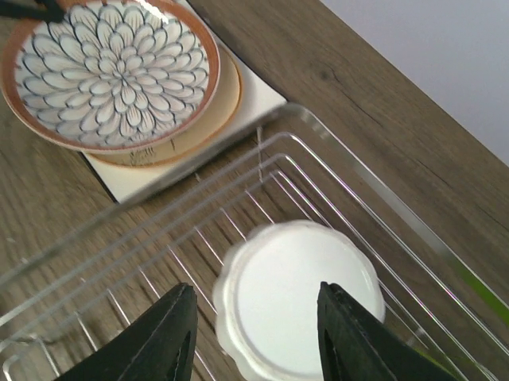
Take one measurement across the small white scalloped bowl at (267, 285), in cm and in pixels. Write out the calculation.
True size ≈ 12.3 cm
Edges: (232, 357), (351, 242)
Apparent size = √((351 - 232)² + (357 - 242)²) = 165 px
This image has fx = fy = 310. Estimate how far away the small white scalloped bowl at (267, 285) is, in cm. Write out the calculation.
Depth = focal length × true size / apparent size = 310 × 12.3 / 165 = 23.1 cm
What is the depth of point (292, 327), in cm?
21.7
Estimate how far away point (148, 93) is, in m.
0.33
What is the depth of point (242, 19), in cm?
42.9
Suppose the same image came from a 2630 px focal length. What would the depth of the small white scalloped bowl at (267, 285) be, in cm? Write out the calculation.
Depth = focal length × true size / apparent size = 2630 × 12.3 / 165 = 196.1 cm
